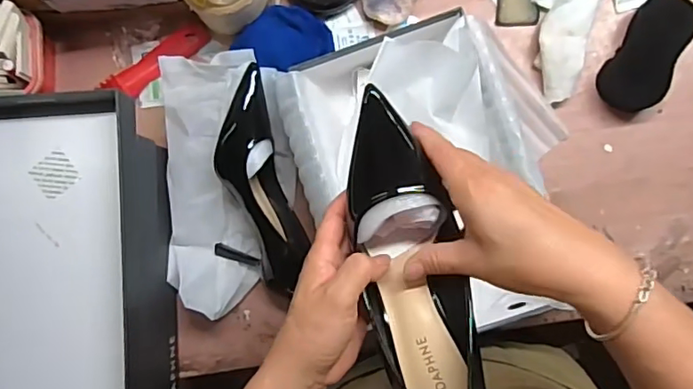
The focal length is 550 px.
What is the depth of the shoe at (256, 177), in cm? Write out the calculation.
Edges: (234, 95), (291, 292)
Physical size across the view ≈ 21.9 cm
Size in the image = √((291 − 234)² + (292 − 95)²) = 205 px
Depth = focal length × physical size ÷ size in the image = 550 × 21.9 ÷ 205 = 58.8 cm
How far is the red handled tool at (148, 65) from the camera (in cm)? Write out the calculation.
Edges: (119, 90), (205, 29)
Physical size across the view ≈ 12.2 cm
Size in the image = √((205 − 119)² + (90 − 29)²) = 105 px
Depth = focal length × physical size ÷ size in the image = 550 × 12.2 ÷ 105 = 63.9 cm
